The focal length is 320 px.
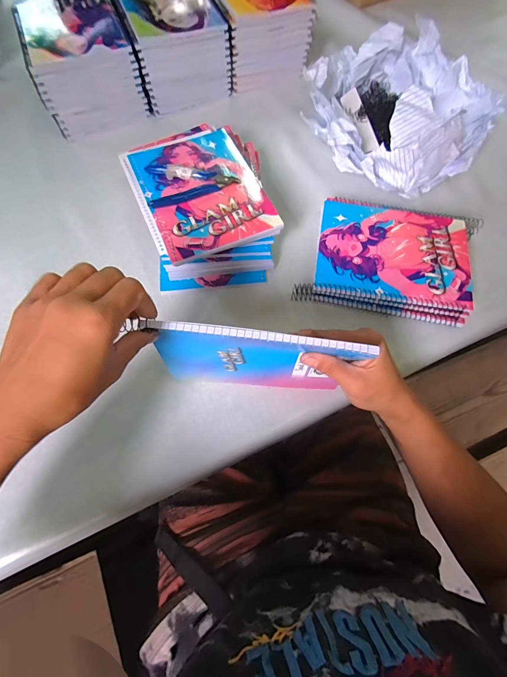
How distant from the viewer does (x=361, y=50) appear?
1.756 ft

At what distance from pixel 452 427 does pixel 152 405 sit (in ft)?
3.191

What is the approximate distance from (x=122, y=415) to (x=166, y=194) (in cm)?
28.3

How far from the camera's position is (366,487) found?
1.444 feet

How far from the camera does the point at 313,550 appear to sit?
37.6 centimetres

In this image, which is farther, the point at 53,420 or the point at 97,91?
the point at 97,91

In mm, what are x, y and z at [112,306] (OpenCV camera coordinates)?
(-92, -21, 209)

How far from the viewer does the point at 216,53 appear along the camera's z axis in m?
0.542

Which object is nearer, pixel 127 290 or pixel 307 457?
pixel 127 290

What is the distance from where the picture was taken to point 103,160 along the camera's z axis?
0.547 meters

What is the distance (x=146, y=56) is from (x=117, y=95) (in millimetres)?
75

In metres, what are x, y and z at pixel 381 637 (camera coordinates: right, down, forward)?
(0.092, 0.215, 0.239)

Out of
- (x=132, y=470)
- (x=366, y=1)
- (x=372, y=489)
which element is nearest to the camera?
(x=132, y=470)

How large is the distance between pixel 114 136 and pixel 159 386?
48.4 cm

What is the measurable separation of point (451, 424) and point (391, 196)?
79.8cm

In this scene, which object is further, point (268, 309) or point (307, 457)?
point (307, 457)

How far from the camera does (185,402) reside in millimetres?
387

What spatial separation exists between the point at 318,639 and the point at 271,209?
412 millimetres

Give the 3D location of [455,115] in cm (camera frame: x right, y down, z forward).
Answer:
(26.8, -29.7, 43.1)

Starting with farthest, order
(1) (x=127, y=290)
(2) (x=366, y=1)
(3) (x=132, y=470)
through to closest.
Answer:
(2) (x=366, y=1)
(3) (x=132, y=470)
(1) (x=127, y=290)

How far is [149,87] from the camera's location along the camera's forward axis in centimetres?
55.0

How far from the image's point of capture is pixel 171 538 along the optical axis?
42.9cm

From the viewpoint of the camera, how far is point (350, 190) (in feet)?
1.733
